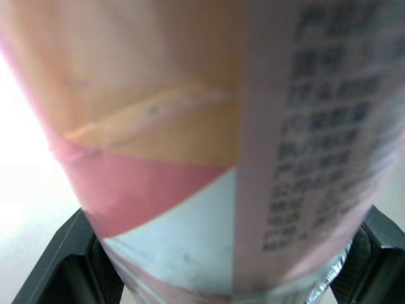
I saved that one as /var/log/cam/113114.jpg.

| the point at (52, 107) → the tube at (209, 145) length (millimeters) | 34 |
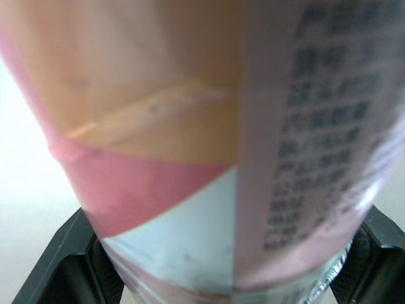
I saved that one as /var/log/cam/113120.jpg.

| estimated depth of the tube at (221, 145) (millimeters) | 44 |
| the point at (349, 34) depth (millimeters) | 40 |
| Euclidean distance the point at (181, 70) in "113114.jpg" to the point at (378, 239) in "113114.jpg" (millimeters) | 60 |
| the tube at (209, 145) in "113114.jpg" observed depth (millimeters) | 44 |
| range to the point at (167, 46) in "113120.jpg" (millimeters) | 39 |
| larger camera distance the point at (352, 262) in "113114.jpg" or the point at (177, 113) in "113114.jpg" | point at (352, 262) in "113114.jpg" |
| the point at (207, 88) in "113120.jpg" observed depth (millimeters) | 41 |
